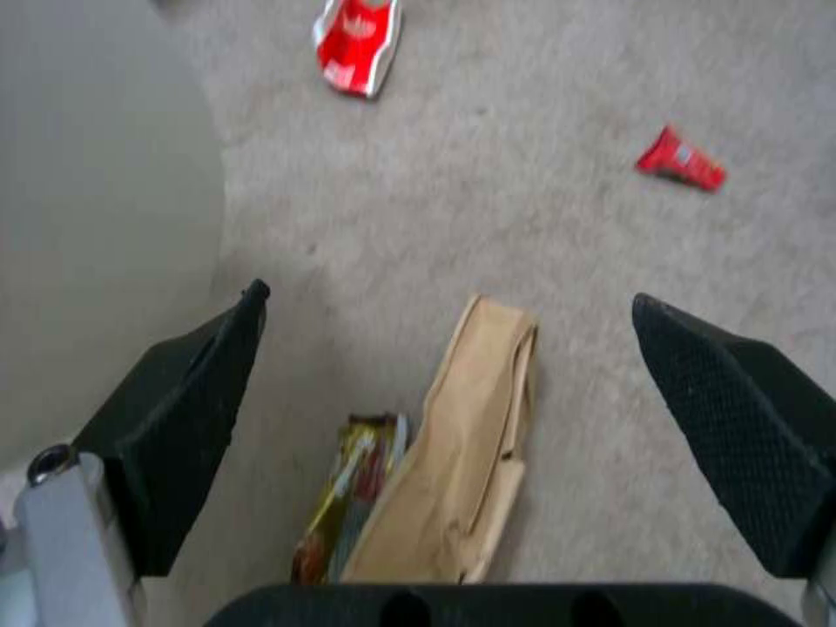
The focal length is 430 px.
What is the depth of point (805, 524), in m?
0.071
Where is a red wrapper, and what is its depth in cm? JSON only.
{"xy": [680, 160], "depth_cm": 37.9}
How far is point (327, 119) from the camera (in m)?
0.457
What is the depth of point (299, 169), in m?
0.430
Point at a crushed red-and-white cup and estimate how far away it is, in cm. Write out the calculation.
Pixel: (357, 43)
Edge pixels: (315, 49), (396, 49)
Span in pixels = 396 - 315 = 81 px
Real span ≈ 9.0 cm
Distance from the camera = focal length * real span / span in pixels = 430 * 9.0 / 81 = 47.8 cm
